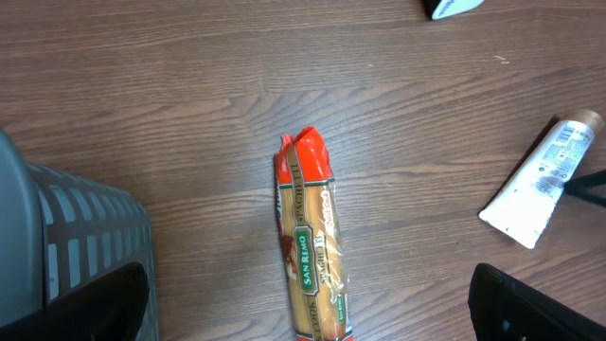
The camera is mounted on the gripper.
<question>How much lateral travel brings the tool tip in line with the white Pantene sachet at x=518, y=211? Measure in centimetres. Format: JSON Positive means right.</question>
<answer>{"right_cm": 29.7}</answer>
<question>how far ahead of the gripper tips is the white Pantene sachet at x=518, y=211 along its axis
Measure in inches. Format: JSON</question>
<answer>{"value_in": 11.3}</answer>
